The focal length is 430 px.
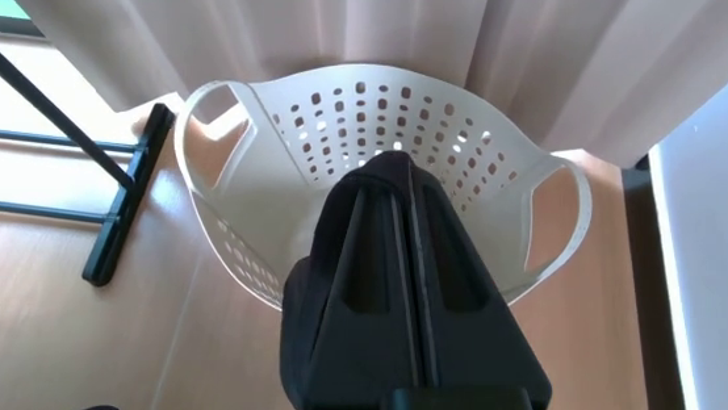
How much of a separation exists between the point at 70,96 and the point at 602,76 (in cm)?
113.4

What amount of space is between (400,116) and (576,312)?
0.497m

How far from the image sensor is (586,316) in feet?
2.595

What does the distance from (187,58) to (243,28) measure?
187 millimetres

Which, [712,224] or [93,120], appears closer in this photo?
[712,224]

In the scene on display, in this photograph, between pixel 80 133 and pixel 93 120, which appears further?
pixel 93 120

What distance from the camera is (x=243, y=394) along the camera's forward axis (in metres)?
0.737

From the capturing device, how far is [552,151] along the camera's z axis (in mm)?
853

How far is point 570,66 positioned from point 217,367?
78.0cm

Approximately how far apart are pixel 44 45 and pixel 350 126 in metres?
0.910

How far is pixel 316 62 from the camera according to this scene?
0.792 meters

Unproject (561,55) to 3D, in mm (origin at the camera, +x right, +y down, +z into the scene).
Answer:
(310, -234, 654)

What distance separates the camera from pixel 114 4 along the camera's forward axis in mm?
748

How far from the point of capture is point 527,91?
2.449 feet

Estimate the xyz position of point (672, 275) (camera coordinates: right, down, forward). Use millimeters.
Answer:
(523, 119, 709)

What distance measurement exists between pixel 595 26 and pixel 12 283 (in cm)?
110.8

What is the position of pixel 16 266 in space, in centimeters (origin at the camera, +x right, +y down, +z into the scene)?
(-68.1, 12.0, 83.1)

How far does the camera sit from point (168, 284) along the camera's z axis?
818mm

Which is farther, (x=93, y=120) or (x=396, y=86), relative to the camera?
(x=93, y=120)

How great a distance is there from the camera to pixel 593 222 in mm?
858

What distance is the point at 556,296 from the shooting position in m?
0.806
